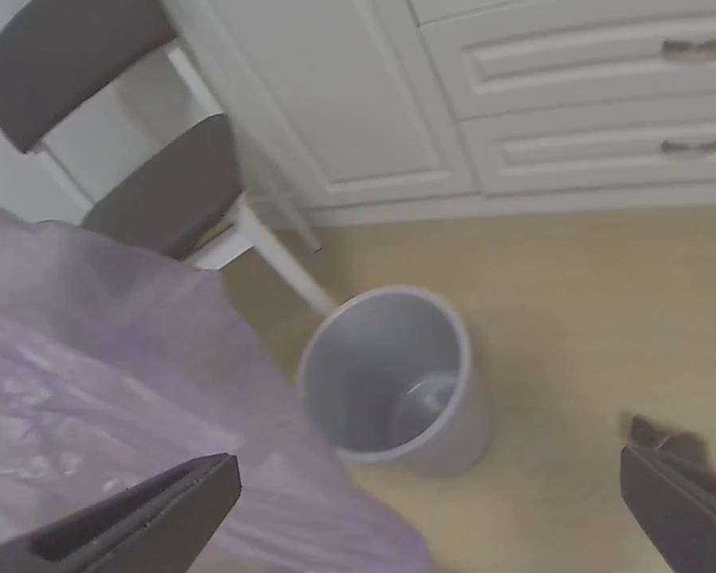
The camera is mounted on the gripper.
Check which of pixel column 594, row 358 and pixel column 381, row 128 is farther from the camera.
Pixel column 381, row 128.
How far is pixel column 381, row 128 to pixel column 577, row 375?
Approx. 55.3 cm.
Determine whether pixel column 440, row 64 is located at a distance greater than 39 cm from the camera.
Yes.
If I'm looking through this camera, how far away is pixel column 101, row 49?
Approx. 61.4 cm.
Is pixel column 428, row 482 in excess of 40 cm from the lens?
Yes.
Checking: how far is pixel column 194, row 12 from my camera right now?
Approx. 63.6 cm.
